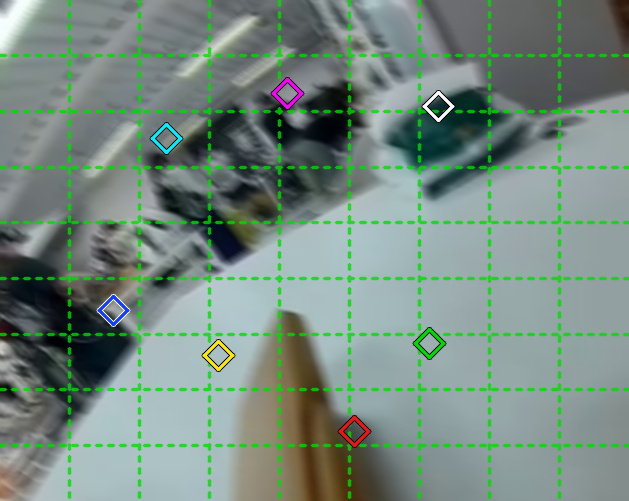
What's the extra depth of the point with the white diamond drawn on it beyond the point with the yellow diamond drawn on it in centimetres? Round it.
6 cm
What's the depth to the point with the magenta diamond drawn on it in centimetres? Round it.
512 cm
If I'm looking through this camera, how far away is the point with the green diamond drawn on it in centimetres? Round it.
17 cm
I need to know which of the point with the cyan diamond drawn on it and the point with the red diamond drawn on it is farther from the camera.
the point with the cyan diamond drawn on it
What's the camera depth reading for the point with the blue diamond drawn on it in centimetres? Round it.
170 cm
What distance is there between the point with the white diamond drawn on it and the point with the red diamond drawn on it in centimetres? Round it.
35 cm
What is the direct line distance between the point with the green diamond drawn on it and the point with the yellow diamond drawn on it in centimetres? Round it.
22 cm
